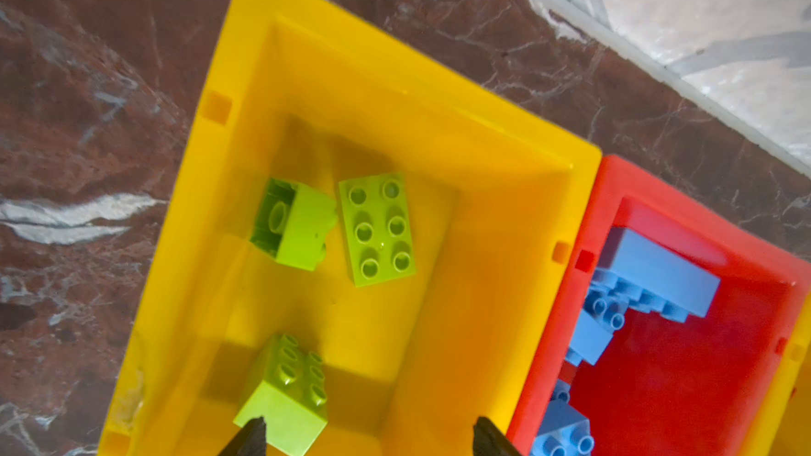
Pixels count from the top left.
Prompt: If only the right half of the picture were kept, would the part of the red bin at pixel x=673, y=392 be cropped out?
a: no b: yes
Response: a

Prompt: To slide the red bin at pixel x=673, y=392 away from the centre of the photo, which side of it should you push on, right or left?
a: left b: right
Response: a

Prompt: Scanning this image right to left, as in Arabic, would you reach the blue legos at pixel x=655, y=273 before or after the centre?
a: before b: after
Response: a

